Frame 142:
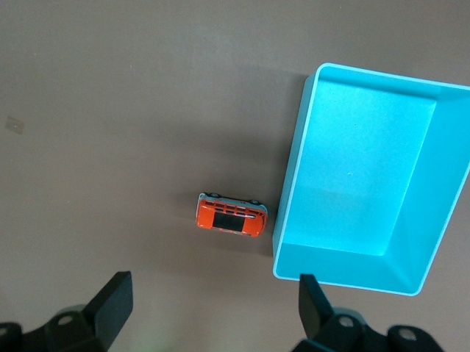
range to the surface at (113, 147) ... 49.0 centimeters
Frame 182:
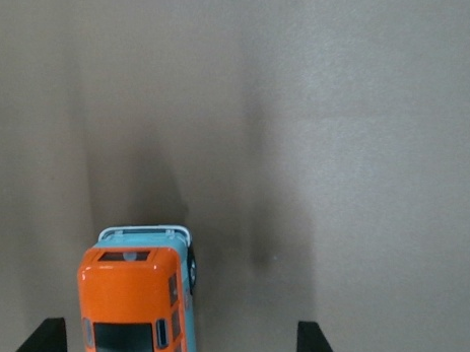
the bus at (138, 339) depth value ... 15.8 centimeters
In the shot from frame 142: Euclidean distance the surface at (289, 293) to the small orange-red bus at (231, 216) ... 22.5 centimeters
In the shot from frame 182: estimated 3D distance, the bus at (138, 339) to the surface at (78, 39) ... 15.0 centimeters
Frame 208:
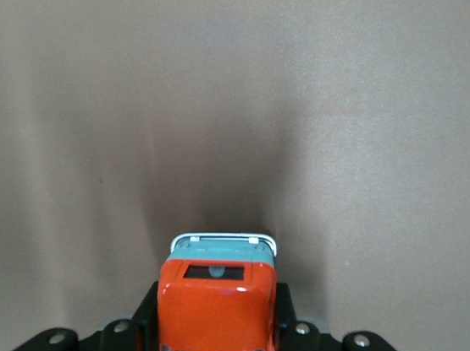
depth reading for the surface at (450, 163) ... 14.8 centimeters
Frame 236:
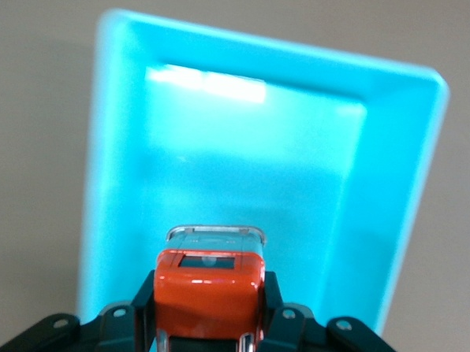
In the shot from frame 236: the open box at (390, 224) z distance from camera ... 23.6 centimeters
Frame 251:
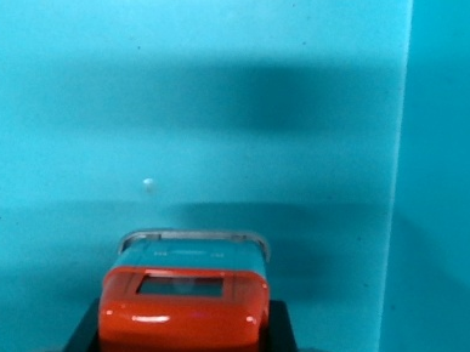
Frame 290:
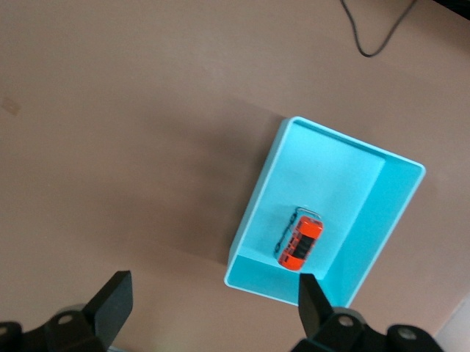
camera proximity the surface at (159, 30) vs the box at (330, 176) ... The surface at (159, 30)
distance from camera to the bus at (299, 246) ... 53.9 centimeters
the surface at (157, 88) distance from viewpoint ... 50.8 centimeters
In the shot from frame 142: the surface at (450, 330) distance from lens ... 57.9 centimeters
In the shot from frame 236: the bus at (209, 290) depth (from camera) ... 12.2 centimeters
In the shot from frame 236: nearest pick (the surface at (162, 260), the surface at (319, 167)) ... The surface at (162, 260)
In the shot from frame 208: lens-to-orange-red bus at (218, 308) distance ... 11.7 centimeters
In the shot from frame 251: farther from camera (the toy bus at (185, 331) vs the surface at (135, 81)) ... The surface at (135, 81)
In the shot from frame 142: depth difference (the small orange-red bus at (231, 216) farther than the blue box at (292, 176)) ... 7.7 centimeters
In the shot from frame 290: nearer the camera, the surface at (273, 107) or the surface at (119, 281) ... The surface at (119, 281)
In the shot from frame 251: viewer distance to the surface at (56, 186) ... 20.3 centimeters
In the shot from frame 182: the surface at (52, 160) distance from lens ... 20.9 centimeters
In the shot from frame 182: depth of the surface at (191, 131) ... 20.3 centimeters
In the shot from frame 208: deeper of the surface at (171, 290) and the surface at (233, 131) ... The surface at (233, 131)
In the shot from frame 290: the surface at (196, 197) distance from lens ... 56.5 centimeters
